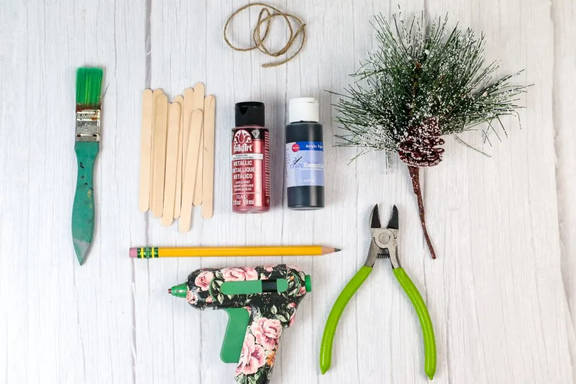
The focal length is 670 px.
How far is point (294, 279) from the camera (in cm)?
59.0
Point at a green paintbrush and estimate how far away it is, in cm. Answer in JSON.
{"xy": [86, 156], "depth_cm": 62.0}
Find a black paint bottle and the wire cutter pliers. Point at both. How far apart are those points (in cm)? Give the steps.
Black paint bottle: at (304, 155), depth ≈ 59.6 cm
Wire cutter pliers: at (391, 253), depth ≈ 60.9 cm
Offset across the image ≈ 11.8 cm
Depth offset = 60.9 − 59.6 = 1.3 cm
Straight-line distance = √(offset across the image² + depth offset²) = √(11.8² + 1.3²) = 11.9 cm
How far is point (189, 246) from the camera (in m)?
0.621
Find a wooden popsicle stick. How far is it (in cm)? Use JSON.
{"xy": [170, 162], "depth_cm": 62.3}
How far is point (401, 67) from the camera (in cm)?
59.4
